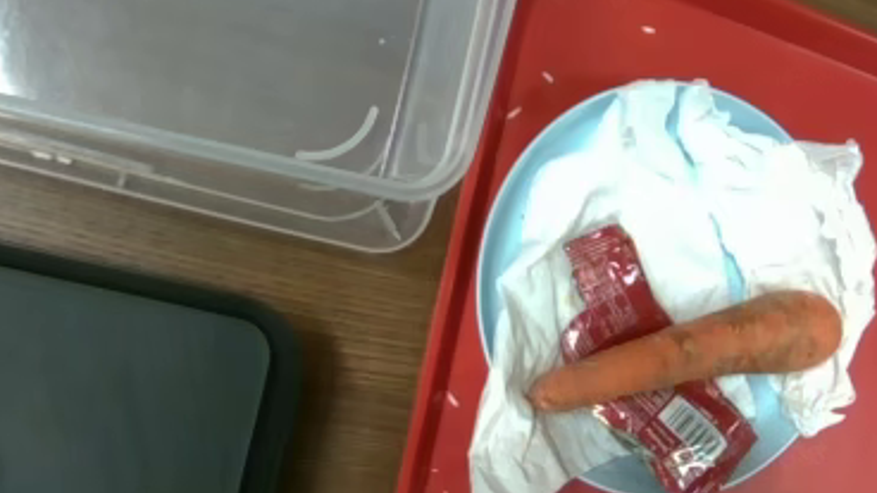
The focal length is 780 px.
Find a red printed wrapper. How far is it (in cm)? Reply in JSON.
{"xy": [689, 429], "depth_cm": 34.2}
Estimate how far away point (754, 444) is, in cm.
36.1
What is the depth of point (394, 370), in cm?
32.4
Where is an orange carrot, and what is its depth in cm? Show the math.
Position in the image: (773, 334)
Opposite edges: (549, 372), (841, 322)
Size in the image = sqrt((841 - 549)^2 + (372 - 322)^2) = 296 px
Real size ≈ 13.3 cm
Distance from the camera = focal length * real size / size in the image = 780 * 13.3 / 296 = 35.0 cm
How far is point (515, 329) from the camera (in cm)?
31.9
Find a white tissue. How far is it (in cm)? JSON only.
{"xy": [699, 186], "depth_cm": 35.4}
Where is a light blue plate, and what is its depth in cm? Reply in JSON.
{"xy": [620, 477], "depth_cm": 33.8}
